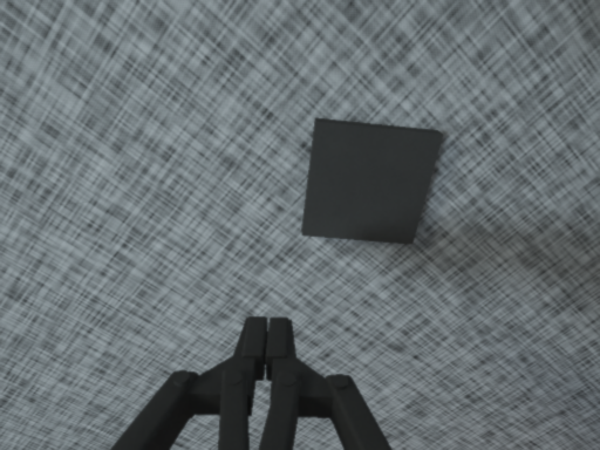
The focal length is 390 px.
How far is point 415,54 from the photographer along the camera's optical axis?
17.1cm

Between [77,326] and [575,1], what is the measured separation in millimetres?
306

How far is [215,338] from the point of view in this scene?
24.5cm

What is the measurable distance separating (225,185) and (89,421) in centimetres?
21.4

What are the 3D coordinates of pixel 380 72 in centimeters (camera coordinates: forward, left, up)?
(17.4, -3.6, 6.8)

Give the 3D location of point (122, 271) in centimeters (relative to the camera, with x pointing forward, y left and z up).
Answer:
(22.0, 10.1, -2.6)

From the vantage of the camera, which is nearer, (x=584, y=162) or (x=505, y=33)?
(x=505, y=33)

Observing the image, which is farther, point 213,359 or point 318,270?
point 213,359

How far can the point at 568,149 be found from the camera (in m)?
0.19

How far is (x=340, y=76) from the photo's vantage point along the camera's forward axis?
17.4 cm

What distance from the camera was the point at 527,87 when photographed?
0.585ft

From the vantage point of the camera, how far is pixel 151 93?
0.576ft

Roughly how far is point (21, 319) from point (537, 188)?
0.997 feet

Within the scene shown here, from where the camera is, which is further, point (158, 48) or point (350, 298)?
point (350, 298)

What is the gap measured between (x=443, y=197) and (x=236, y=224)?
11.1 centimetres

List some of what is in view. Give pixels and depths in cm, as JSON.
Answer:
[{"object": "tile", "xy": [368, 181], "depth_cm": 19.0}]

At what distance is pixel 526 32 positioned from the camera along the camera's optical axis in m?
0.17

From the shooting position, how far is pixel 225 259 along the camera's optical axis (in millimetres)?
218
